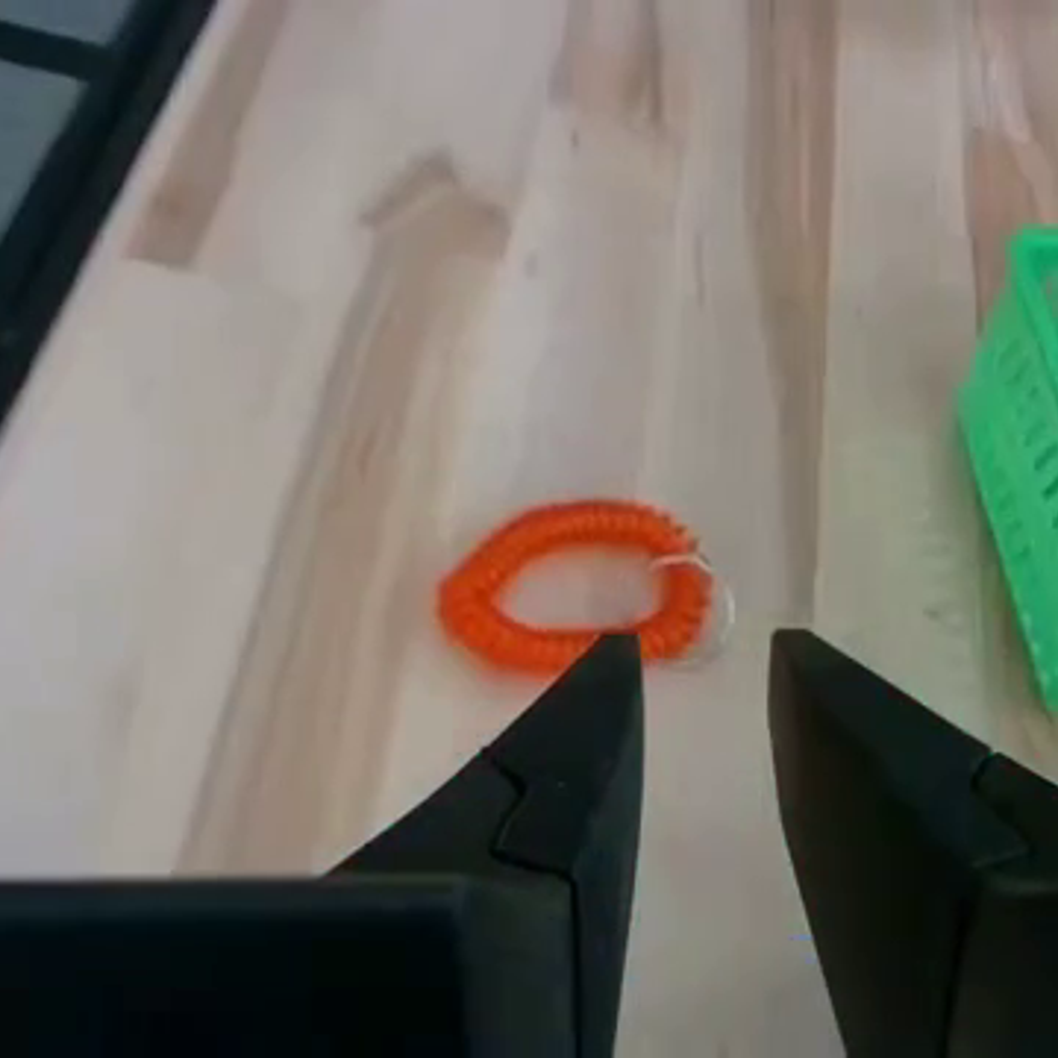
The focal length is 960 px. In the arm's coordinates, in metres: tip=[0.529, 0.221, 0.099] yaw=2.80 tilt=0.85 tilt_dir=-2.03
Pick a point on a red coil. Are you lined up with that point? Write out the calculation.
Red coil: pixel (577, 589)
Where the gripper would land if lowered straight down: (620, 839)
Error right in the image ≈ -0.011 m
Error up in the image ≈ 0.054 m
Image right, in the arm's axes = (cos(yaw), sin(yaw)) = (cos(2.80), sin(2.80)) = (-0.942, 0.335)
Image up, in the arm's axes = (-sin(yaw), cos(yaw)) = (-0.335, -0.942)
Move = error right × image right + error up × image up = -0.011 × (-0.942, 0.335) + 0.054 × (-0.335, -0.942) = (-0.008, -0.055) m
Target = tip + move = (0.529, 0.221) + (-0.008, -0.055) = (0.521, 0.166) m
Length of the move = √((-0.008)² + (-0.055)²) = 0.056 m
Lined up (within 0.02 m)? 0.056 ≥ 0.02, so no
